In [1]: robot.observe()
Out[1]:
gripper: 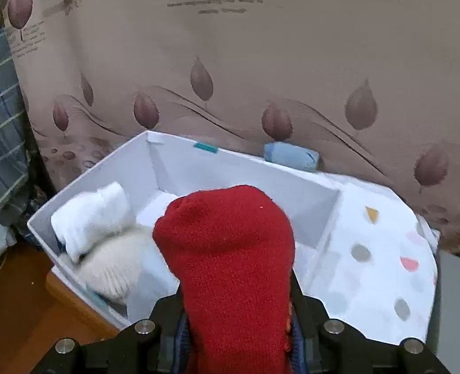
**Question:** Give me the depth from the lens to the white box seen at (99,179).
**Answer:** The depth is 34 centimeters.

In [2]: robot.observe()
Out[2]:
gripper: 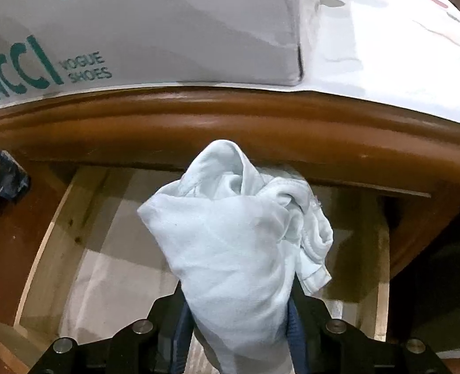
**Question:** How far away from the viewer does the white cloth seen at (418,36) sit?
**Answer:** Somewhere near 11 centimeters.

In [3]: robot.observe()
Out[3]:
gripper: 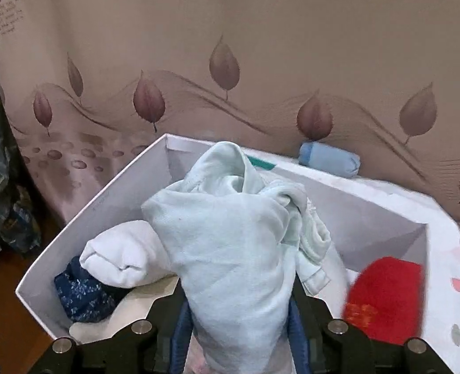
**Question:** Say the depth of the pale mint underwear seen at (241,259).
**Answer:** Around 9 centimeters.

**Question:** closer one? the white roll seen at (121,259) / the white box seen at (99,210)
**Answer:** the white roll

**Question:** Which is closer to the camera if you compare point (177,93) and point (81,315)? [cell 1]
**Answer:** Going with point (81,315).

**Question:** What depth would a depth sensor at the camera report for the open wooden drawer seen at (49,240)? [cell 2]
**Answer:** Maybe 27 centimeters.

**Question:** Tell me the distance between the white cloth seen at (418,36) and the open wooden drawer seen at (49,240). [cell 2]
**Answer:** Close to 39 centimeters.

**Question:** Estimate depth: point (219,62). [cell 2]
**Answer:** It's roughly 9 centimeters from the lens.

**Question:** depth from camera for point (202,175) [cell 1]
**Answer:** About 39 centimeters.

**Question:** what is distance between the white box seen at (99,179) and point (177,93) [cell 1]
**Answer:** Best guess: 27 centimeters.

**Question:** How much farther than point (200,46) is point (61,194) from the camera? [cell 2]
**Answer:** I'd say 22 centimeters.

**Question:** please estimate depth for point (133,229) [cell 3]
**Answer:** 20 centimeters or so.

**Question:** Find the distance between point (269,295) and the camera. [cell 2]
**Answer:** About 9 centimeters.

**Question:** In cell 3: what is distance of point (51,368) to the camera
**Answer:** Point (51,368) sits about 5 centimeters away.

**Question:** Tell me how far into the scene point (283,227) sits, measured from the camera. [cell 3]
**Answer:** Close to 10 centimeters.

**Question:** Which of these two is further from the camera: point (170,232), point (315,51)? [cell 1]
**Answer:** Point (315,51), I'd say.

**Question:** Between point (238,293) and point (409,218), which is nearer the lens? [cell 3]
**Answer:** Point (238,293) is the nearer one.

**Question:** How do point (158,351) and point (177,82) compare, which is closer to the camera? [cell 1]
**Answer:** Pretty sure it's point (158,351).

